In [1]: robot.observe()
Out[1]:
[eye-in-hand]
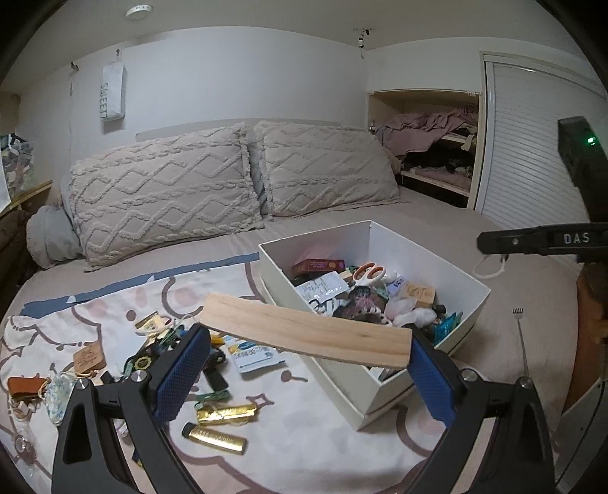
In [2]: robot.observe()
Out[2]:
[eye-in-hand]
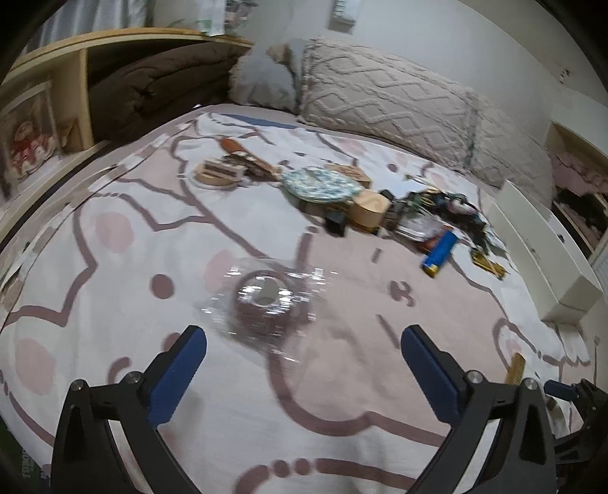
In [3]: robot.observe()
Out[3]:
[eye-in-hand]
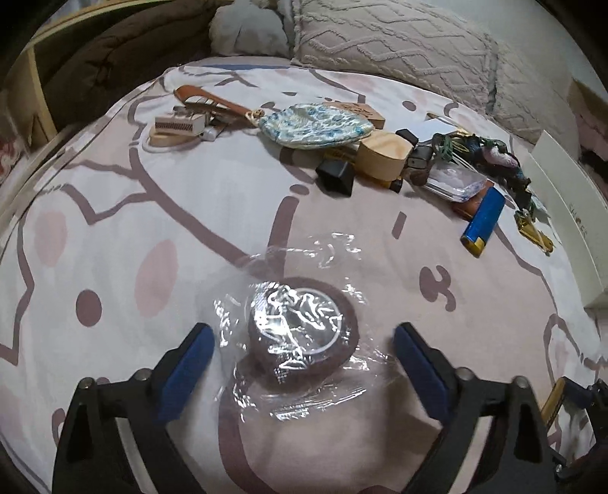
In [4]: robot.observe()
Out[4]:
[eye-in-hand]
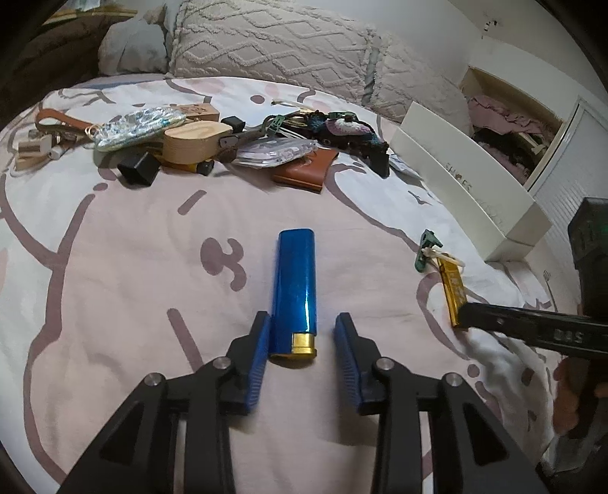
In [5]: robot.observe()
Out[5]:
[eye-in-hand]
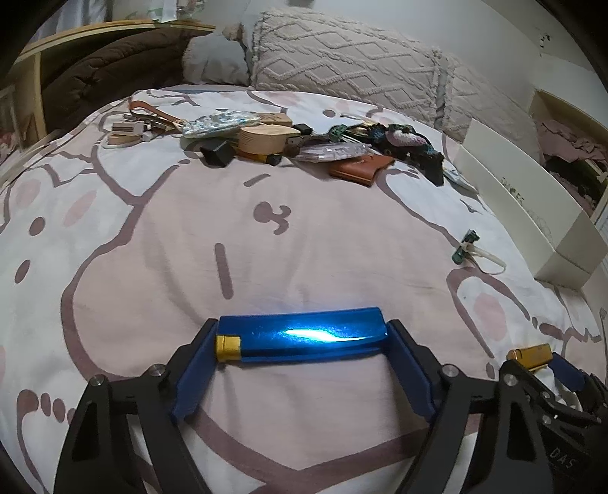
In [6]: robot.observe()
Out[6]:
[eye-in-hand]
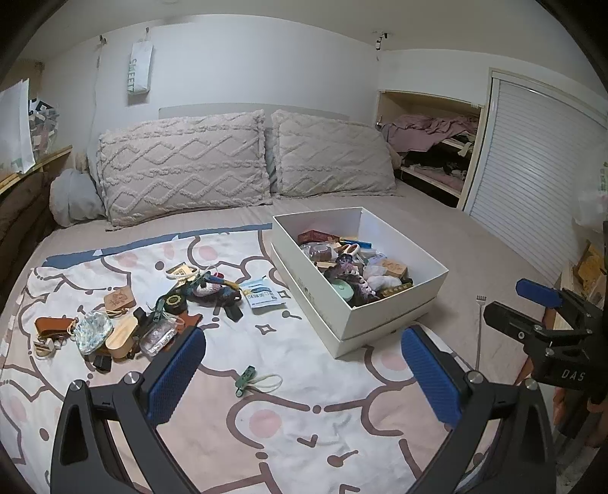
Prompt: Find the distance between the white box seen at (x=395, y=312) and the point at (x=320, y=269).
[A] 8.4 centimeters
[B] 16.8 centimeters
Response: [B]

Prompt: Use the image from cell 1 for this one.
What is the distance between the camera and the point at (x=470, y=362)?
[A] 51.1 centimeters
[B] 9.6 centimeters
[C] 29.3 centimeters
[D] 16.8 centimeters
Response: [C]

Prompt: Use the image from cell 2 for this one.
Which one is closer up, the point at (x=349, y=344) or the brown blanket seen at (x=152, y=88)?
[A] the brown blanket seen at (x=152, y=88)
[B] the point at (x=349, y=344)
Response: [B]

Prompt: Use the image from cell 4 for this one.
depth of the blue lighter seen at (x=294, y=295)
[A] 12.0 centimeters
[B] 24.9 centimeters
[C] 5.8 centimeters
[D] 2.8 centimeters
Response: [A]

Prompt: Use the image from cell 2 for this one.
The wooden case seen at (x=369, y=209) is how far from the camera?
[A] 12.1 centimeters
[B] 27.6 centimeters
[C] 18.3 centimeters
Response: [B]

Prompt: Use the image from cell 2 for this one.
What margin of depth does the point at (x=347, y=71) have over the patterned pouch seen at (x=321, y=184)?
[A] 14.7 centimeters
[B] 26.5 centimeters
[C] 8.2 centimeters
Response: [B]

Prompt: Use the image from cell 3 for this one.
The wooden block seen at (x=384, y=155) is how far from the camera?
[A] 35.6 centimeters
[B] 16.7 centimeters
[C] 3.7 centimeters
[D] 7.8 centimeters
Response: [B]

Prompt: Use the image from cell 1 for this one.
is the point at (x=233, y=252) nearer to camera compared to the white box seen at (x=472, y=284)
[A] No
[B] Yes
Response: [A]

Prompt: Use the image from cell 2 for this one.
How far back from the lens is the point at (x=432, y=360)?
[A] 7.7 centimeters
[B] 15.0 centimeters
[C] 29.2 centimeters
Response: [A]

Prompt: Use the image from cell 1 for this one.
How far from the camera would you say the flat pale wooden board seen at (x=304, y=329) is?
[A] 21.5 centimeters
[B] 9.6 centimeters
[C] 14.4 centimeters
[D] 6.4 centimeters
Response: [B]

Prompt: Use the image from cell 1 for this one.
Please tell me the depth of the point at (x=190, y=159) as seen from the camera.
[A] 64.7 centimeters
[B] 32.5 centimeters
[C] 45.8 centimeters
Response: [A]

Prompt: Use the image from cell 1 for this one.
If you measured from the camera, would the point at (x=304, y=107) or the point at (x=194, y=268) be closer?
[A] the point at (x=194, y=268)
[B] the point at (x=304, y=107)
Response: [A]

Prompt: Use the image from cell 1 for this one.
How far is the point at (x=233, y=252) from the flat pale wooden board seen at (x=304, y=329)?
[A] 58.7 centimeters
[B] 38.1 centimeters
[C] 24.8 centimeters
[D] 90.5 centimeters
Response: [A]

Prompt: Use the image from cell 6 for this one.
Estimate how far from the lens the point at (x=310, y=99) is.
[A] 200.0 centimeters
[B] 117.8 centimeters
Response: [B]

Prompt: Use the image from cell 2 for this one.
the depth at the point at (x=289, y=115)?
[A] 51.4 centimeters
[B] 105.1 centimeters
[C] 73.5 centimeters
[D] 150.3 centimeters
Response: [C]

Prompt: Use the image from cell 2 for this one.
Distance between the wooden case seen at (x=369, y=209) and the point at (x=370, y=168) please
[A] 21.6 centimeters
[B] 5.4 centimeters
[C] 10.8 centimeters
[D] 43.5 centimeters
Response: [A]

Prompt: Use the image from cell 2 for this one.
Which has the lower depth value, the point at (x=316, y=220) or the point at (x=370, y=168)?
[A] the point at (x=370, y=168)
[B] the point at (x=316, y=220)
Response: [B]

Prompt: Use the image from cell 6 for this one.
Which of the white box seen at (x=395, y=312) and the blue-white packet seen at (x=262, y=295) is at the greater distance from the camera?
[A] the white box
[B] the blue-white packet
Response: [B]

